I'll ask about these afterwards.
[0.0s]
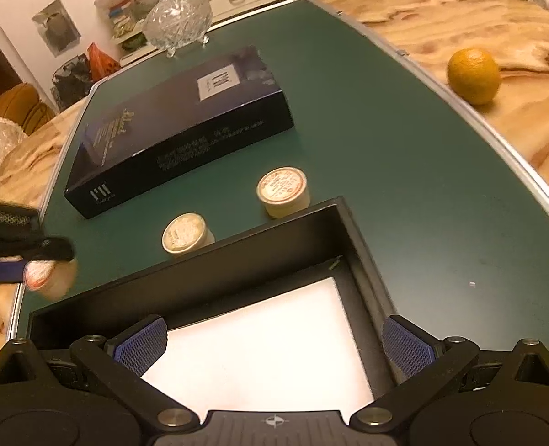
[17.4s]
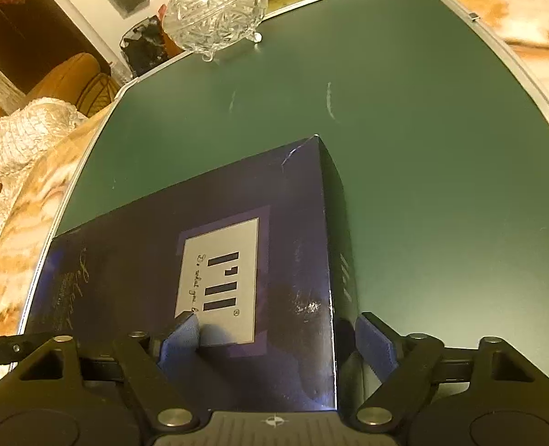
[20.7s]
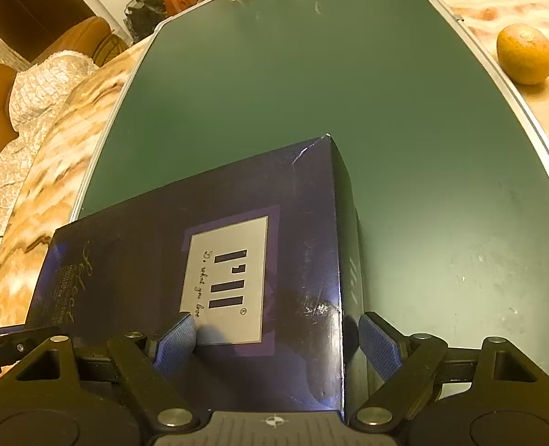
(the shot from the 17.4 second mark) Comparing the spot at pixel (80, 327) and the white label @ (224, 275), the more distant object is the spot at pixel (80, 327).
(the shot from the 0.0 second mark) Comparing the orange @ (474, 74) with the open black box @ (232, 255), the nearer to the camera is the open black box.
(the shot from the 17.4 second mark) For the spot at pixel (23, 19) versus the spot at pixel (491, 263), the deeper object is the spot at pixel (23, 19).
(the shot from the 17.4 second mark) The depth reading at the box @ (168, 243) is 7 inches.
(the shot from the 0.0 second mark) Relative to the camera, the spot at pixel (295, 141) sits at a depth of 14 inches.
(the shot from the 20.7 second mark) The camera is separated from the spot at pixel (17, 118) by 51 inches.
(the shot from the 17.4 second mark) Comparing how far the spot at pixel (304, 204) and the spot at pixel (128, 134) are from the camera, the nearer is the spot at pixel (304, 204).
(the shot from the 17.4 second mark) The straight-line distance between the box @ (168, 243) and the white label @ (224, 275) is 2 inches.
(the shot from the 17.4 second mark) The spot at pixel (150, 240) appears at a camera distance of 7 inches.
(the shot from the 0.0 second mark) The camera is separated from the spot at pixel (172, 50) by 26 inches.
